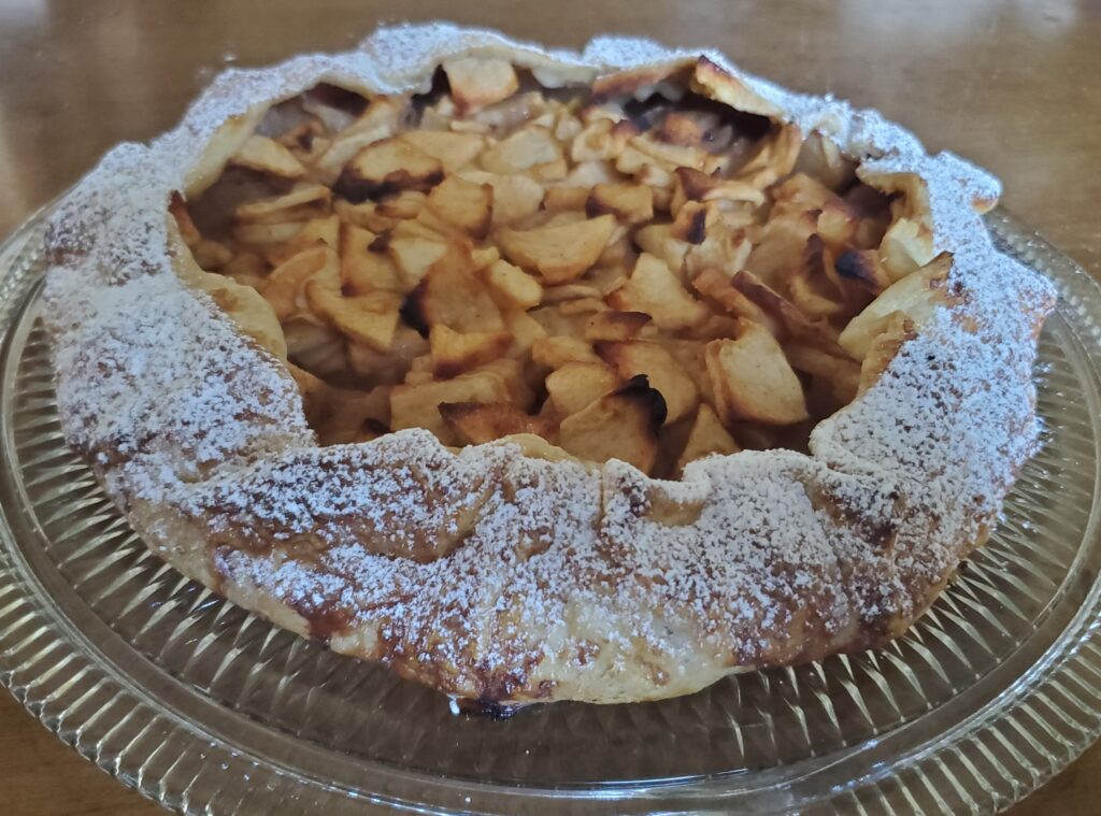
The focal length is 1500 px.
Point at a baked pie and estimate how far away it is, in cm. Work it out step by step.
Pixel: (545, 363)
Opposite edges: (52, 317), (1030, 410)
Size in the image = √((1030 - 52)² + (410 - 317)²) = 982 px
True size ≈ 27.0 cm
Distance = focal length · true size / size in the image = 1500 · 27.0 / 982 = 41.2 cm
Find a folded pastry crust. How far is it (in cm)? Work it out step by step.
Pixel: (530, 510)
Opposite edges: (59, 378), (1007, 487)
Size in the image = √((1007 - 59)² + (487 - 378)²) = 954 px
True size ≈ 23.6 cm
Distance = focal length · true size / size in the image = 1500 · 23.6 / 954 = 37.1 cm
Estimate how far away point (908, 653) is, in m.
0.38
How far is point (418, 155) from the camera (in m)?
0.48
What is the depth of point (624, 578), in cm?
35.7
